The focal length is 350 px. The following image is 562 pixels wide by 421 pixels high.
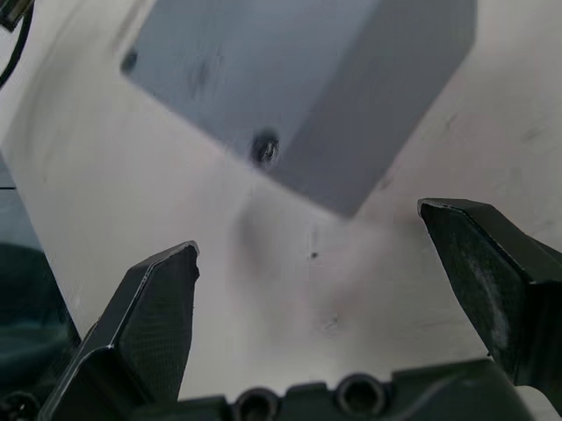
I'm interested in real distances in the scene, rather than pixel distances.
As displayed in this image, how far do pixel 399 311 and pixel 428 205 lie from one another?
0.105ft

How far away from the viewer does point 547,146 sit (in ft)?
0.31

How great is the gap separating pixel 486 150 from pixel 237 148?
73mm

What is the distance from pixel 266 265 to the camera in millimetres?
128

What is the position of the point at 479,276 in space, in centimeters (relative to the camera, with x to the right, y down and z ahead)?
(4.3, 1.5, 7.4)

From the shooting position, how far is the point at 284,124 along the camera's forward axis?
0.08 meters

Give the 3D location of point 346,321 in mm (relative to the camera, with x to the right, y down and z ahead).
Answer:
(21, 36, 109)

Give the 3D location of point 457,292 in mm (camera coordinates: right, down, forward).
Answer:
(44, 21, 85)

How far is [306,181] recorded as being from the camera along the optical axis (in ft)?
0.29

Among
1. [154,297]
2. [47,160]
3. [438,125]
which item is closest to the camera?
[154,297]

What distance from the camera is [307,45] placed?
0.08m

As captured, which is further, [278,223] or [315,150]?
[278,223]

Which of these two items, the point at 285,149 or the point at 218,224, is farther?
the point at 218,224

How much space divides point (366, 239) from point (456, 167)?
34 millimetres

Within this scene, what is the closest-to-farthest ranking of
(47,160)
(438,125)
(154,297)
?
(154,297) < (438,125) < (47,160)

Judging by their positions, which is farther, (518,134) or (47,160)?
(47,160)

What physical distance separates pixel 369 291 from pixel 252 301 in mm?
43

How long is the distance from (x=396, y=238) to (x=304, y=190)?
3.6 cm

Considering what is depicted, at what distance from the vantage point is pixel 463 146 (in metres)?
0.10

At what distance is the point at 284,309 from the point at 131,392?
0.209 feet

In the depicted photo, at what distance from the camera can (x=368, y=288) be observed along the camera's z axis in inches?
4.24

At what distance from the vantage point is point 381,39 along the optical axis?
0.08 metres

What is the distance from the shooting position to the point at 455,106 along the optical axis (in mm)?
106
